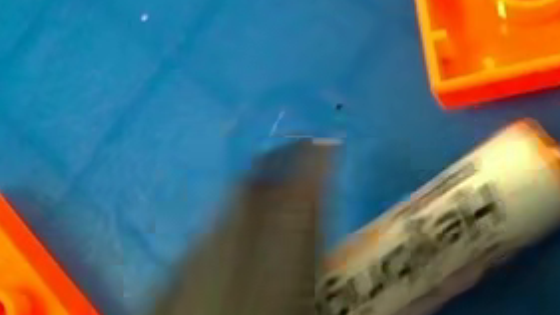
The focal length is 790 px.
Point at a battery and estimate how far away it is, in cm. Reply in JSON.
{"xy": [509, 194], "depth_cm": 9.7}
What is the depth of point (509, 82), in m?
0.107
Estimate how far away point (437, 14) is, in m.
0.114
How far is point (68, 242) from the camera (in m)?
0.127
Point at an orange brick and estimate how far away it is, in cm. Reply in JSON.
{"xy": [12, 310], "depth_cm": 11.5}
